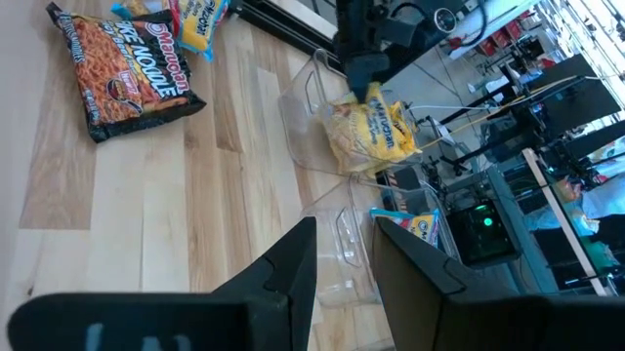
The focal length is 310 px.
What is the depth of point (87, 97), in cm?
29.7
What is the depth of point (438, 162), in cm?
341.5
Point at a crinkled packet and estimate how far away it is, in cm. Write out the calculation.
Position in the image: (133, 73)
Endpoints: (76, 74), (173, 40)
Span in pixels = sqrt((173 - 76)^2 + (74 - 40)^2) = 103 px
Physical span: about 10.9 cm
Distance = focal length * physical span / span in pixels = 310 * 10.9 / 103 = 32.8 cm
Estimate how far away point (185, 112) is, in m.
0.363
